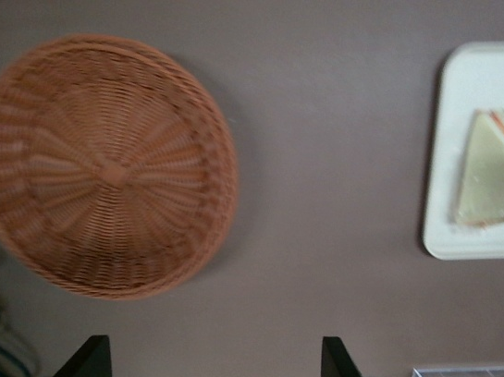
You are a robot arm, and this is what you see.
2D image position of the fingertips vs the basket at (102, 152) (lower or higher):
lower
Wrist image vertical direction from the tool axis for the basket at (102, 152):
up
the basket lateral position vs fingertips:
16 centimetres to the left
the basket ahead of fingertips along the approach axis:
29 centimetres
